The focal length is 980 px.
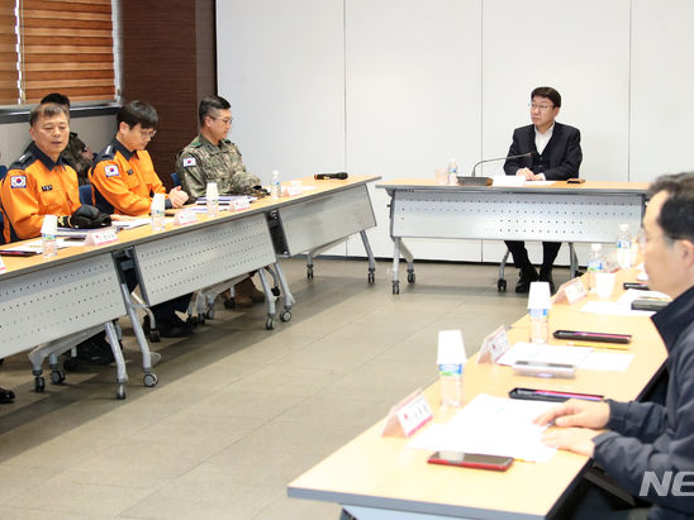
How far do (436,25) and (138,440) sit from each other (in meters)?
5.02

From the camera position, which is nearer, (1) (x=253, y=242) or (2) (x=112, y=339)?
(2) (x=112, y=339)

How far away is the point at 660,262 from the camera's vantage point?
1.98 m

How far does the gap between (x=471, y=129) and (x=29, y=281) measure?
4639 mm

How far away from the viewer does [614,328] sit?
3.21 meters

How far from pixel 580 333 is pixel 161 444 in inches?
77.9

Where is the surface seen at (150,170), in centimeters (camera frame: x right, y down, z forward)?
(-125, -57, 626)

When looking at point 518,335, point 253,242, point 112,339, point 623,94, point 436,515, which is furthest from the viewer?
point 623,94

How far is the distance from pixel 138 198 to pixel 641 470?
4.53 meters

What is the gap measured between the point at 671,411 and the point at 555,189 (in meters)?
4.77

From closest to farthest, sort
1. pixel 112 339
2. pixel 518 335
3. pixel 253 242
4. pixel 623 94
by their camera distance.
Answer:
pixel 518 335, pixel 112 339, pixel 253 242, pixel 623 94

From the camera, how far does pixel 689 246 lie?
1.93m

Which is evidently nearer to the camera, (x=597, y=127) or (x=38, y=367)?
(x=38, y=367)

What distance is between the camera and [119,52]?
8793mm

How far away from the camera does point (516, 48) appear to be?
312 inches

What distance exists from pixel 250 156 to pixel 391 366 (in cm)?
406

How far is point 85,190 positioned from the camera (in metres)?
5.93

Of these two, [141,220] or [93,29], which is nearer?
[141,220]

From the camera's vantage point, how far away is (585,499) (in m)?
2.55

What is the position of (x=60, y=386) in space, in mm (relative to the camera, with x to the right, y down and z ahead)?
(-1500, 663, 5148)

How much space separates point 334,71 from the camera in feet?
28.0

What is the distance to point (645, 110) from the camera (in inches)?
302

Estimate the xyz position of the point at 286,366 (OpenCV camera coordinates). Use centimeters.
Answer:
(-33, 59, 539)
